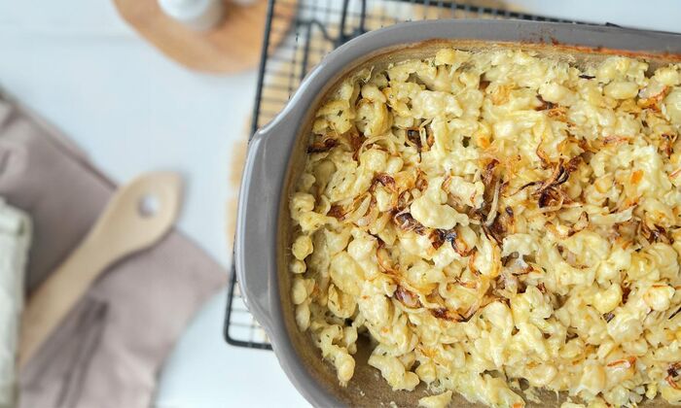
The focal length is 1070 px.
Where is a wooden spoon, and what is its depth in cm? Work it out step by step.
Pixel: (100, 252)
Endpoints: (18, 362), (176, 174)
Size in the image = √((176 − 18)² + (362 − 174)²) = 246 px
True size ≈ 16.6 cm
Depth = focal length × true size ÷ size in the image = 1070 × 16.6 ÷ 246 = 72.2 cm
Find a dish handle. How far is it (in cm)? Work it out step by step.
Pixel: (262, 221)
Endpoints: (268, 125), (269, 337)
Size in the image = √((269 − 268)² + (337 − 125)²) = 212 px
True size ≈ 10.0 cm
Depth = focal length × true size ÷ size in the image = 1070 × 10.0 ÷ 212 = 50.5 cm
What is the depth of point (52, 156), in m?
0.725
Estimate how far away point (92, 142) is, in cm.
73.9
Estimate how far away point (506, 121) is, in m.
0.536
